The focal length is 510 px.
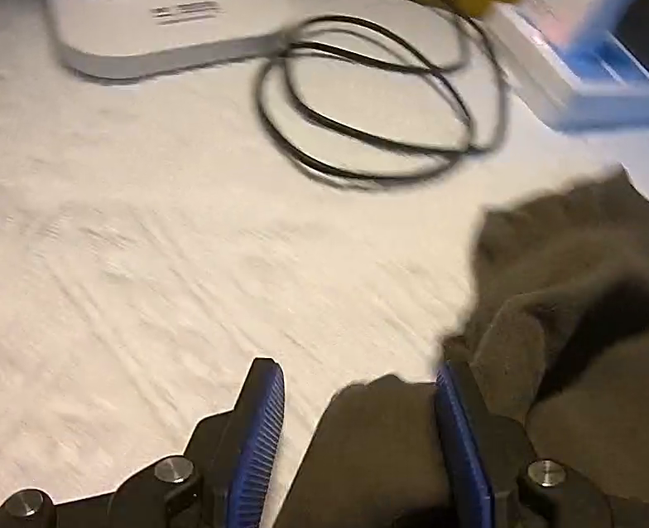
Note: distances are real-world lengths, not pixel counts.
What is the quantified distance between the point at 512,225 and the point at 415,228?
3.5 cm

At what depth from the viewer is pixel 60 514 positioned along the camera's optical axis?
0.233ft

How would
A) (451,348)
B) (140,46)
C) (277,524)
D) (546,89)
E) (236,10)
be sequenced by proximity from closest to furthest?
(277,524) → (451,348) → (140,46) → (236,10) → (546,89)

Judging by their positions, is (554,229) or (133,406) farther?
(554,229)

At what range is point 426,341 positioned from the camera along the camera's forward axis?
146mm

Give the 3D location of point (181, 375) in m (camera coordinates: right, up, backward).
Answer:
(-0.036, -0.028, -0.124)

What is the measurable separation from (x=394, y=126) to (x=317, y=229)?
62mm

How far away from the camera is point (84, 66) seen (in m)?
0.165

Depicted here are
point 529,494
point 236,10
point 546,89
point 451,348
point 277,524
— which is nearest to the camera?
point 529,494

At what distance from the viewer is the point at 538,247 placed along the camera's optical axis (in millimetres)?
164

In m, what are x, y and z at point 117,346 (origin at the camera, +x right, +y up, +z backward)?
(-0.054, -0.021, -0.123)

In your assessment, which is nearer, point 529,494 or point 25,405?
point 529,494

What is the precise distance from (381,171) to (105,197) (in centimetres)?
9.4

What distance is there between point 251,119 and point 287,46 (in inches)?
1.88

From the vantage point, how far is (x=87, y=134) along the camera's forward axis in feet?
0.506

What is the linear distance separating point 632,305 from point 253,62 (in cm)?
16.8

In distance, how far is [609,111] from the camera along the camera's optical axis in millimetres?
229

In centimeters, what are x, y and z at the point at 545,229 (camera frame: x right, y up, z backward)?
(7.9, 1.2, -17.0)

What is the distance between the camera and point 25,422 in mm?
106

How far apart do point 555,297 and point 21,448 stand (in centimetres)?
15.2

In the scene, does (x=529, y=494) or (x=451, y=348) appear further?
(x=451, y=348)

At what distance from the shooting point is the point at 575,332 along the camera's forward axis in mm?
142

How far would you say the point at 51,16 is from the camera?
6.66 inches
